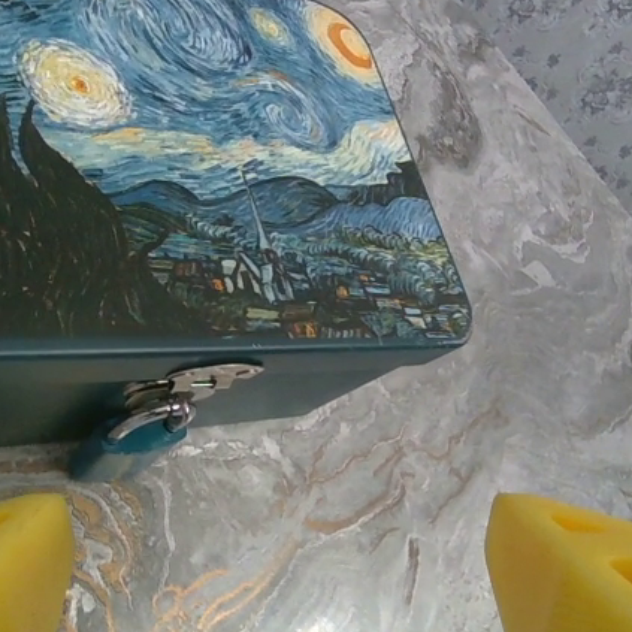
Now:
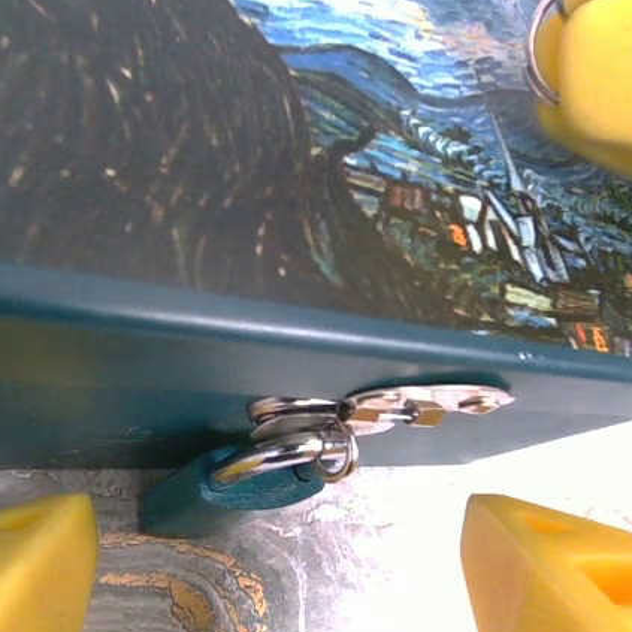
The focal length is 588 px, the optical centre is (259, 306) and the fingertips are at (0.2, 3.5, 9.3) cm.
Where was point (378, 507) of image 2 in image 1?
[226, 447]
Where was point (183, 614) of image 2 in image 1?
[81, 516]
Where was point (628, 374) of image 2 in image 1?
[328, 347]
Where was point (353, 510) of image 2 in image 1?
[207, 449]
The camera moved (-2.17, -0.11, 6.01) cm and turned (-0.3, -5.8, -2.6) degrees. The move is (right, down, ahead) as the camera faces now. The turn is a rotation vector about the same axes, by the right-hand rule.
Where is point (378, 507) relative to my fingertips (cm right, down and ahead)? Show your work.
Same point in image 1: (226, 447)
Lens distortion: small
With the camera's turn undone = (226, 447) rotated by (0.3, 5.8, 2.6) degrees = (279, 443)
Parallax in x = 279 - 378 = -99 px
Pixels from centre = 279 - 259 = 20 px
Depth = (focal length * move right - pixels from centre * move ahead) / parallax = (588 * (-2.17) - 20 * 6.01) / (-99) = (-1275.96 - 120.2) / (-99) = -1396.16 / (-99) = 14.1 cm
Right of the camera = (x - centre x) * depth / focal length = (378 - 259) * 14.1 / 588 = 2.9 cm
Down from the camera = (y - centre y) * depth / focal length = (507 - 306) * 14.1 / 588 = 4.8 cm
Offset = (right, down, depth) - fingertips = (2.9, 4.8, 14.1) - (0.2, 3.5, 9.3) = (2.7, 1.3, 4.8) cm
Would closing now pinch that exact spot? no
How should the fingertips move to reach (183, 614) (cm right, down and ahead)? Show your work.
Same point in image 1: (81, 516)
Lens distortion: small
With the camera's turn undone = (81, 516) rotated by (0.3, 5.8, 2.6) degrees = (136, 500)
Parallax in y = 500 - 614 = -114 px
Pixels from centre = 500 - 306 = 194 px
Depth = (focal length * move down - pixels from centre * move ahead) / parallax = (588 * (-0.11) - 194 * 6.01) / (-114) = (-64.68 - 1165.94) / (-114) = -1230.62 / (-114) = 10.8 cm
Right of the camera = (x - centre x) * depth / focal length = (183 - 259) * 10.8 / 588 = -1.4 cm
Down from the camera = (y - centre y) * depth / focal length = (614 - 306) * 10.8 / 588 = 5.7 cm
Offset = (right, down, depth) - fingertips = (-1.4, 5.7, 10.8) - (0.2, 3.5, 9.3) = (-1.6, 2.2, 1.5) cm
Would closing now pinch that exact spot? no
